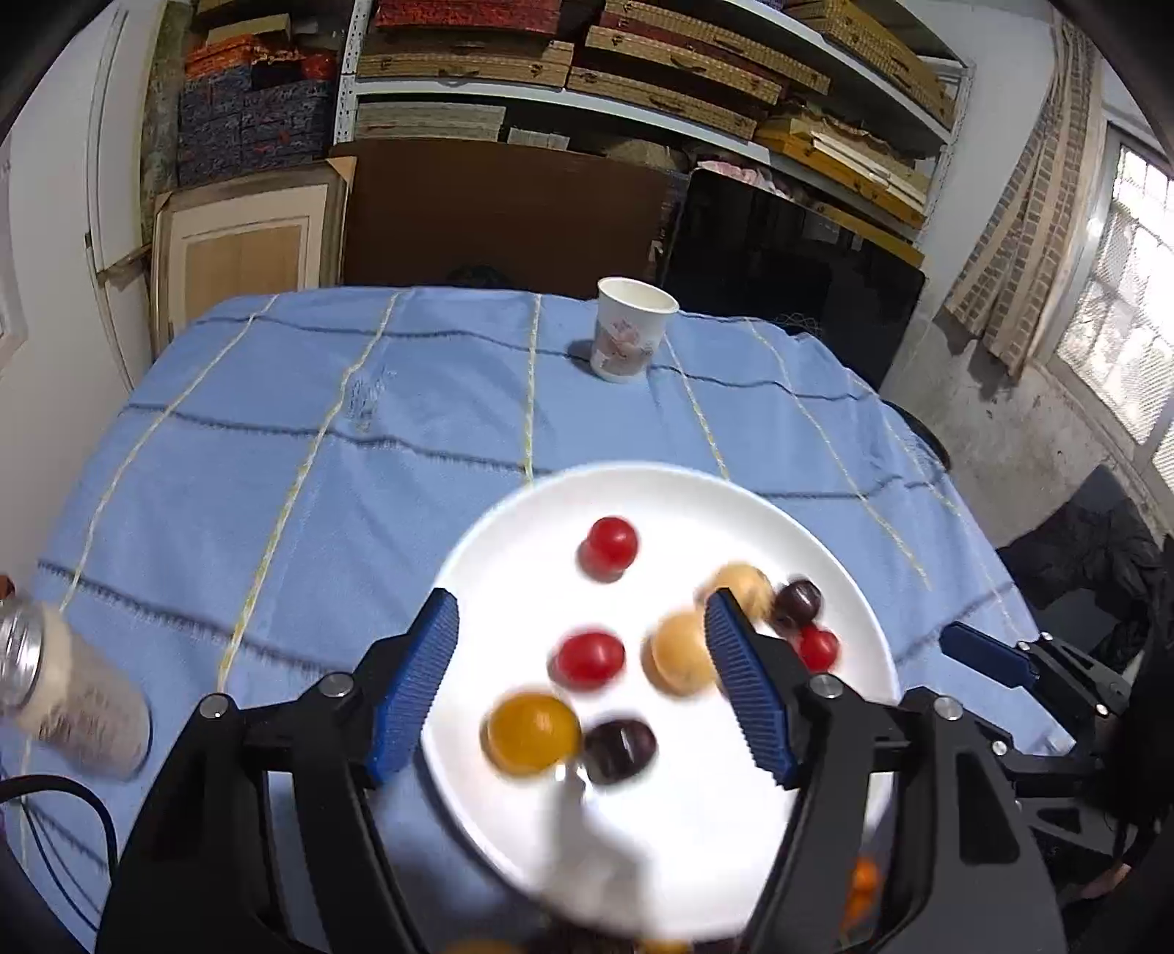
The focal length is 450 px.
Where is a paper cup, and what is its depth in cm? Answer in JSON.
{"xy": [629, 340], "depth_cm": 37.9}
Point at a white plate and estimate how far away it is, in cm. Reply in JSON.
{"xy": [683, 830], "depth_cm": 15.6}
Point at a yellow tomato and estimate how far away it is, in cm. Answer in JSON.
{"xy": [530, 732], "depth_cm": 15.0}
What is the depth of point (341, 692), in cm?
7.0
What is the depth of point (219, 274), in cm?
82.1
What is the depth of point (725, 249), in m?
1.069
